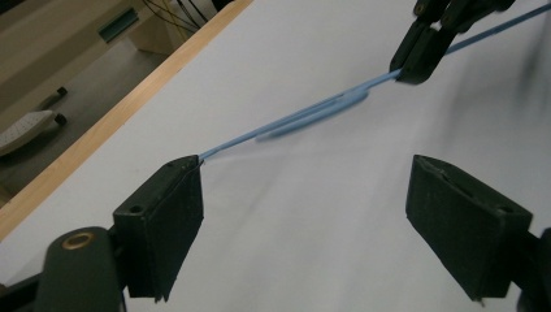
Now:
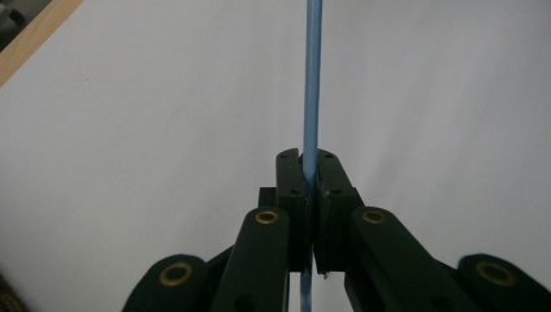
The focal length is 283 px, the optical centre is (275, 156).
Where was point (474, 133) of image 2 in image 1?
hidden
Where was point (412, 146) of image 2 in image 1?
hidden
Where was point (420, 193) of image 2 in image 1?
[427, 255]
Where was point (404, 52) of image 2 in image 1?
[396, 139]
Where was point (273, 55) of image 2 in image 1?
[291, 146]
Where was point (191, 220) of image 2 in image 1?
[227, 290]
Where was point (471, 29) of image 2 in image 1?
[446, 119]
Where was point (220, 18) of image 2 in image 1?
[246, 119]
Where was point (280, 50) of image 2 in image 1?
[296, 141]
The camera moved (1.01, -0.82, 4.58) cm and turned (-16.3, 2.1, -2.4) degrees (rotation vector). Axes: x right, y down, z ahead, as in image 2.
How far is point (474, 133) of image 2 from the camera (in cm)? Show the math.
In image 1: hidden, so can't triangulate
Depth ≈ 19.4 cm
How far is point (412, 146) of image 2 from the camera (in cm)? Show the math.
In image 1: hidden, so can't triangulate
Depth ≈ 20.0 cm
